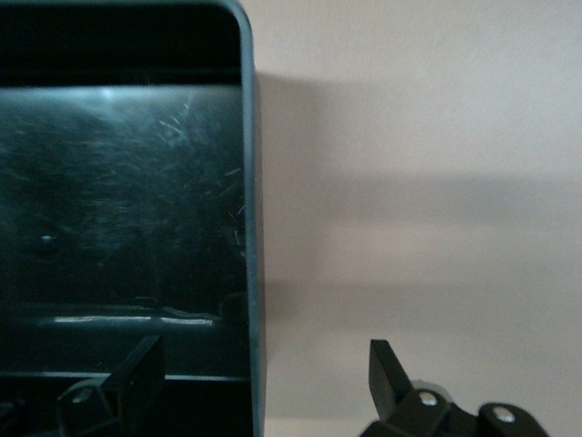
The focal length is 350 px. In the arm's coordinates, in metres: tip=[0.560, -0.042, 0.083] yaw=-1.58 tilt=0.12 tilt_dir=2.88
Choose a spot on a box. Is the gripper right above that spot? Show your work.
Box: at (130, 158)
Where the gripper would land: (270, 348)
Gap right in the image ≈ -0.094 m
Gap up in the image ≈ 0.084 m
Image right, in the arm's axes = (cos(yaw), sin(yaw)) = (cos(-1.58), sin(-1.58)) = (-0.009, -1.000)
Image up, in the arm's axes = (-sin(yaw), cos(yaw)) = (1.000, -0.009)
Move = gap right × image right + gap up × image up = -0.094 × (-0.009, -1.000) + 0.084 × (1.000, -0.009) = (0.085, 0.093) m
Target = tip + move = (0.560, -0.042) + (0.085, 0.093) = (0.645, 0.051) m
Length of the move = √(0.085² + 0.093²) = 0.126 m
Lined up (within 0.02 m)? 0.126 ≥ 0.02, so no
